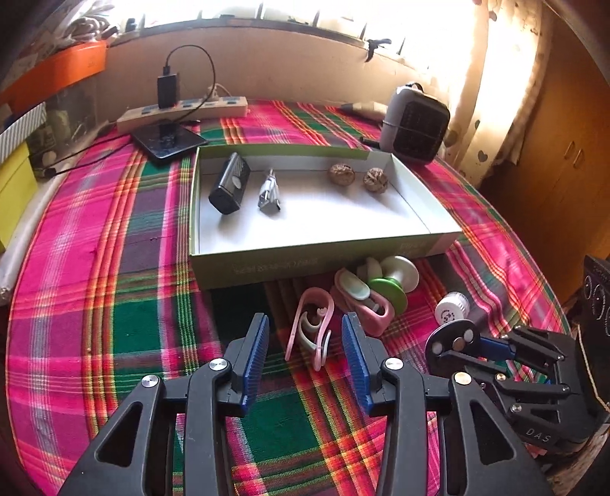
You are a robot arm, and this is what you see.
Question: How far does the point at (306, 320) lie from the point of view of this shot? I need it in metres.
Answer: The point at (306, 320) sits about 0.14 m away.

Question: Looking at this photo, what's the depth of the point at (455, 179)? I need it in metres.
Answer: Depth: 0.40 m.

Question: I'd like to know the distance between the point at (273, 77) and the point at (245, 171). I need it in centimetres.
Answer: Straight line: 43 cm.

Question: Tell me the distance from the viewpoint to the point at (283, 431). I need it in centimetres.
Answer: Around 10 cm.

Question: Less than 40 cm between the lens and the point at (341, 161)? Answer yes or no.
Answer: yes

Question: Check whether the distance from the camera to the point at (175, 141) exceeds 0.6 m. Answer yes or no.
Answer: no

